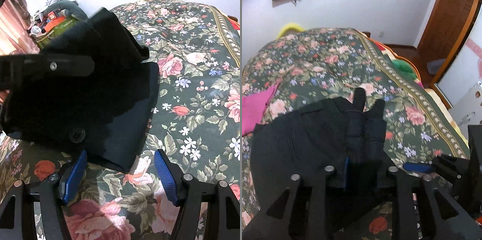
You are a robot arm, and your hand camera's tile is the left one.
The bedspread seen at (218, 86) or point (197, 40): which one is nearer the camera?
bedspread seen at (218, 86)
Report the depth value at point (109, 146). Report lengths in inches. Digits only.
4.7
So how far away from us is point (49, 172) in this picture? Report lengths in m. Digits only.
0.107
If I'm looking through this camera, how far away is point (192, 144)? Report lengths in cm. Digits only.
12.3
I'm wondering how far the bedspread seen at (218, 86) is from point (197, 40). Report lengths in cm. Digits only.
19.2
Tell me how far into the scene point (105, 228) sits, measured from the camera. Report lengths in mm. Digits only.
75
